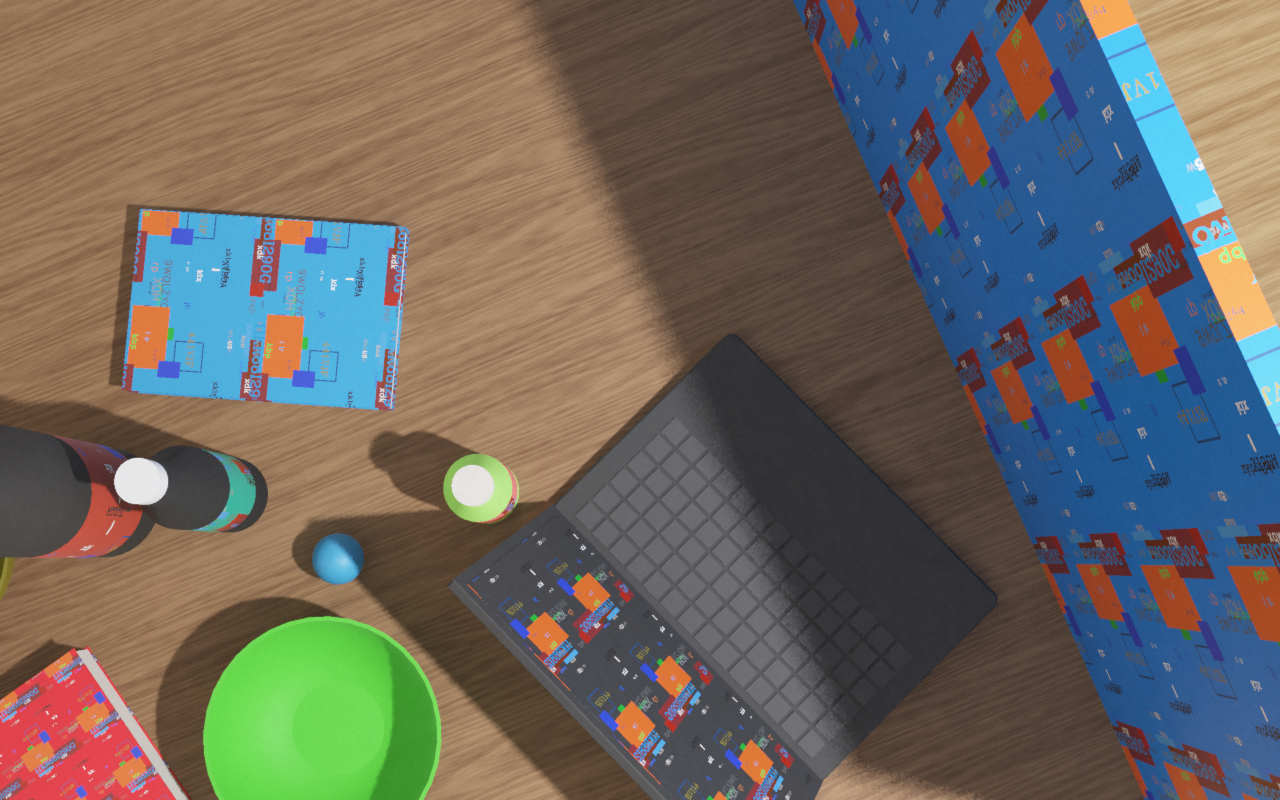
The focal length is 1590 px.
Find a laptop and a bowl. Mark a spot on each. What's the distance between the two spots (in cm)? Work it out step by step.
Laptop: pixel (727, 592), depth: about 124.5 cm
Bowl: pixel (322, 717), depth: about 124.7 cm
Difference across the image: about 33.2 cm
Depth difference = 124.7 - 124.5 = 0.2 cm
Straight-line distance = sqrt(difference across the image^2 + depth difference^2) = sqrt(33.2^2 + 0.2^2) = 33.2 cm
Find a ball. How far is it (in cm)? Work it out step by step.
Position in the image: (338, 559)
Edges: (320, 541), (355, 576)
Span in pixels = sqrt((355 - 320)^2 + (576 - 541)^2) = 49 px
Real span: about 3.8 cm
Depth = focal length * real span / span in pixels = 1590 * 3.8 / 49 = 123.3 cm
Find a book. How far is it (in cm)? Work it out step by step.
Position in the image: (266, 309)
Edges: (131, 300), (401, 319)
Span in pixels = sqrt((401 - 131)^2 + (319 - 300)^2) = 271 px
Real span: about 21.5 cm
Depth = focal length * real span / span in pixels = 1590 * 21.5 / 271 = 126.1 cm
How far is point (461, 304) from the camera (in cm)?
128.3
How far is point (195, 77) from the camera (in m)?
1.303
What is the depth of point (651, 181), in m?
1.292
